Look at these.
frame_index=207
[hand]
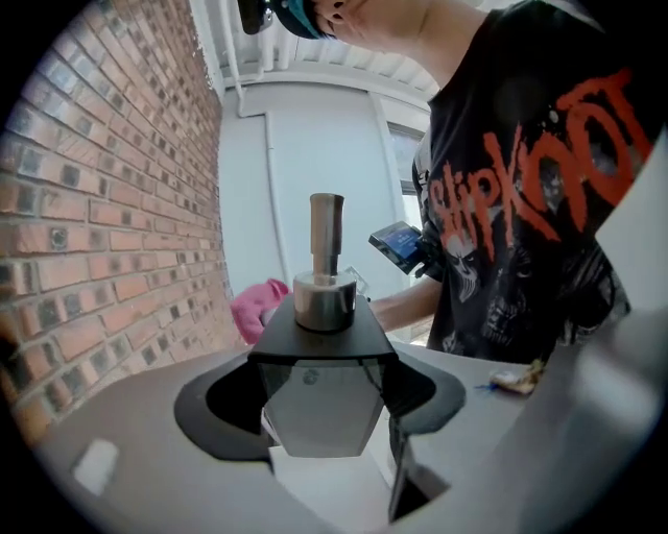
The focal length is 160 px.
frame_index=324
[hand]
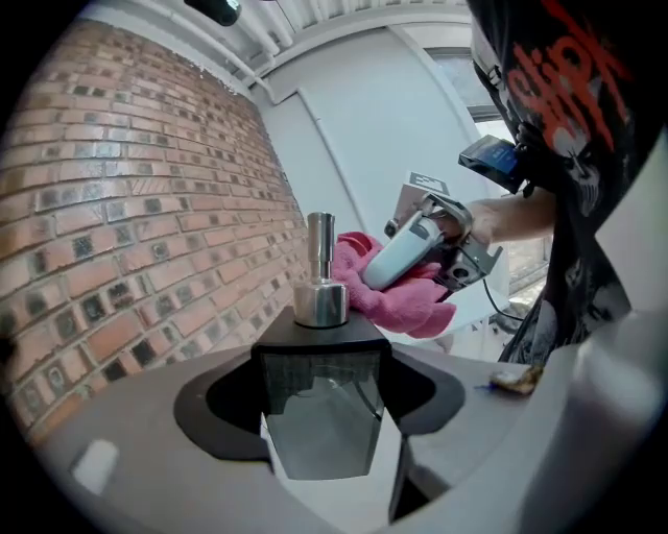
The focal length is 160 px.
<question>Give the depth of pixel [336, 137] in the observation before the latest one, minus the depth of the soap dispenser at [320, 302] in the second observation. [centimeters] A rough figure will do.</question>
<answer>98 cm</answer>
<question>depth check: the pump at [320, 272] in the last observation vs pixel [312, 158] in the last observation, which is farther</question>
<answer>Pixel [312, 158] in the last observation</answer>
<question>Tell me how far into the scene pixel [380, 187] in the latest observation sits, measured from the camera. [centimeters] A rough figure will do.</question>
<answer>96 cm</answer>
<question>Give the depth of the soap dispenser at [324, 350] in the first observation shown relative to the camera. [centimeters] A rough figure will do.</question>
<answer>7 cm</answer>
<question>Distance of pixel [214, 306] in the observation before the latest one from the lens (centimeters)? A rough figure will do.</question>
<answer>69 cm</answer>
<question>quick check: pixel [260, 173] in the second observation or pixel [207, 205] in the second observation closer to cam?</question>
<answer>Pixel [207, 205] in the second observation</answer>
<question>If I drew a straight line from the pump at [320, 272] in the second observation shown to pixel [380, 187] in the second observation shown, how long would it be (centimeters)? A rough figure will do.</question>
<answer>105 cm</answer>
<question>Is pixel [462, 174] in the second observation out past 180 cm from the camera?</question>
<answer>No</answer>
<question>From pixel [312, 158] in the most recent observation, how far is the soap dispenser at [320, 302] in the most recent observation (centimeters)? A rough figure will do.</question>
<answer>121 cm</answer>
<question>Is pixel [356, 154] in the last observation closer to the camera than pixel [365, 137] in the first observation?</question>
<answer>Yes</answer>
